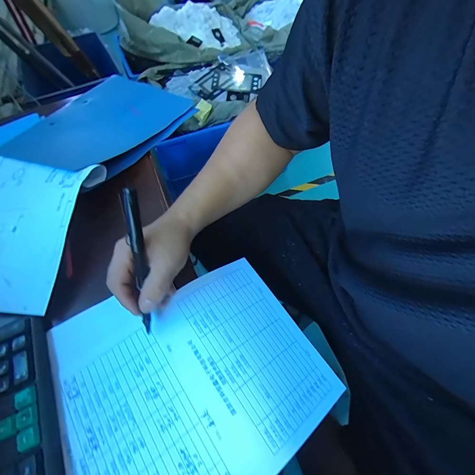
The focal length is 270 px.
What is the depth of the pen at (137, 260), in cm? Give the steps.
Opposite edges: (125, 188), (149, 333)
Real span across the line of sight ≈ 15.8 cm
Apparent span = √((149 - 125)² + (333 - 188)²) = 147 px
Depth = focal length · real span / apparent span = 270 · 15.8 / 147 = 29.0 cm
